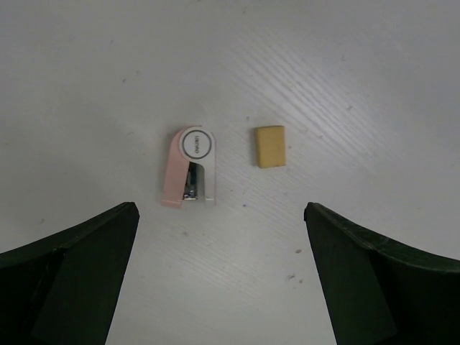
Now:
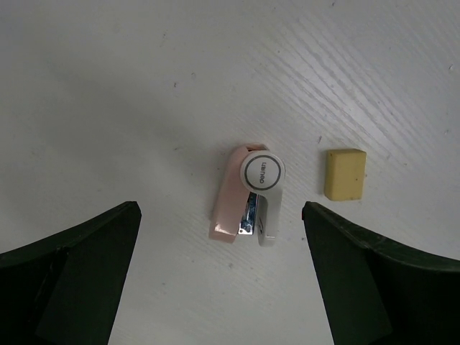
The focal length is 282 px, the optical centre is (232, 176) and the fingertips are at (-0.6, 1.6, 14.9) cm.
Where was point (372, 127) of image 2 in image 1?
[289, 107]
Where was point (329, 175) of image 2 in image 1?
[258, 148]
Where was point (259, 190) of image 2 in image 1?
[195, 159]
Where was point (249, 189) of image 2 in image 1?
[188, 159]
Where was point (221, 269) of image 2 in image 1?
[177, 237]
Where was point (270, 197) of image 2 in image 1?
[206, 164]
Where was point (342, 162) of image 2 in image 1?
[265, 135]
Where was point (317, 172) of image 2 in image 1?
[248, 146]
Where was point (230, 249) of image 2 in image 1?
[180, 217]
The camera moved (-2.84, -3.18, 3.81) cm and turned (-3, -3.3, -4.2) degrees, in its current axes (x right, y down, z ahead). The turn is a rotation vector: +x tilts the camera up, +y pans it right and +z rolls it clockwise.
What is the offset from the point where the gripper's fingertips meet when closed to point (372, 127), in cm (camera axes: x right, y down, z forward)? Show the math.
Same point in image 1: (289, 107)
Lens distortion: small
With the camera's turn undone = (289, 107) rotated by (3, 3.3, 4.2) degrees = (313, 95)
Parallax in x = 313 - 372 = -59 px
Pixels from centre = 313 - 232 = 81 px
Depth = (focal length · move right - pixels from centre · move ahead) / parallax = (282 · (-2.84) - 81 · 3.81) / (-59) = (-800.88 - 308.61) / (-59) = -1109.49 / (-59) = 18.8 cm
Right of the camera ≈ 9.5 cm
Down from the camera ≈ -3.3 cm
Offset = (right, down, depth) - fingertips = (9.5, -3.3, 18.8) - (-0.6, 1.6, 14.9) = (10.1, -4.9, 3.9) cm
Between the fingers? no
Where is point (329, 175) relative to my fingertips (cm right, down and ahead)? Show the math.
Same point in image 1: (258, 148)
Lens distortion: small
With the camera's turn undone = (258, 148) rotated by (3, 3.3, 4.2) degrees = (277, 135)
Parallax in x = 277 - 329 = -52 px
Pixels from centre = 277 - 232 = 45 px
Depth = (focal length · move right - pixels from centre · move ahead) / parallax = (282 · (-2.84) - 45 · 3.81) / (-52) = (-800.88 - 171.45) / (-52) = -972.33 / (-52) = 18.7 cm
Right of the camera = (x - centre x) · depth / focal length = (329 - 232) · 18.7 / 282 = 6.4 cm
Down from the camera = (y - centre y) · depth / focal length = (175 - 176) · 18.7 / 282 = -0.1 cm
Offset = (right, down, depth) - fingertips = (6.4, -0.1, 18.7) - (-0.6, 1.6, 14.9) = (7.0, -1.7, 3.8) cm
Between the fingers? no
